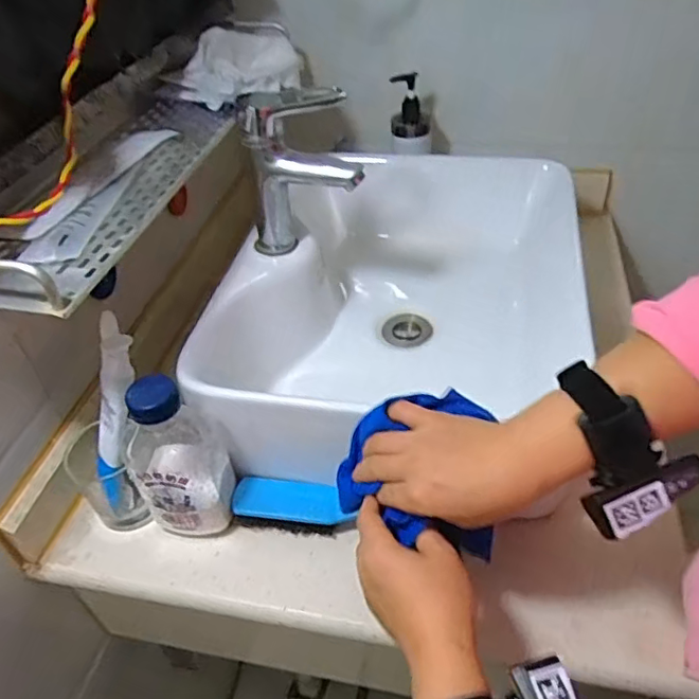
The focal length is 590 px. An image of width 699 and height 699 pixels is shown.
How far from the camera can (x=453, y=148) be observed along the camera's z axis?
963 mm

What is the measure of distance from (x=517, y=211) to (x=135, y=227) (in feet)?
1.749

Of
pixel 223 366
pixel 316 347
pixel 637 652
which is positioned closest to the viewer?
pixel 637 652

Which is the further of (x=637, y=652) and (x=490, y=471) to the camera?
(x=637, y=652)

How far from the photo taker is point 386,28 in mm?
858

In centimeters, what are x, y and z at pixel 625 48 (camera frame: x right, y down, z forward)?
(41.1, -44.8, 87.4)

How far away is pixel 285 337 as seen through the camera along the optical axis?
0.670m

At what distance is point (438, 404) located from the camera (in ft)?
1.436

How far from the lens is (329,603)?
1.645ft

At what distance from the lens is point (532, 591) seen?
0.521m

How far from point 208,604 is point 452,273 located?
1.611 ft

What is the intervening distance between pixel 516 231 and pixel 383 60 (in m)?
0.343

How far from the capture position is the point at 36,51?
19.40 inches

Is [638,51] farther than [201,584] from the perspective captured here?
Yes

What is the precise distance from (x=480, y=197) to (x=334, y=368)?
0.341 metres

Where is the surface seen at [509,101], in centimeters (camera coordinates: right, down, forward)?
(25.1, -38.9, 92.1)

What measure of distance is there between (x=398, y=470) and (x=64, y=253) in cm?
29.7

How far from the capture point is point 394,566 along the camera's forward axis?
1.264ft

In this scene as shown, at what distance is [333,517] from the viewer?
527mm

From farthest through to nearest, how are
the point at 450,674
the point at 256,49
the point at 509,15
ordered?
the point at 509,15 → the point at 256,49 → the point at 450,674

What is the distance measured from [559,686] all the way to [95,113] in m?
0.580

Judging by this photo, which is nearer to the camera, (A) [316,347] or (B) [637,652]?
(B) [637,652]

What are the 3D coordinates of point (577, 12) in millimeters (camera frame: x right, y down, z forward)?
(334, -493, 859)
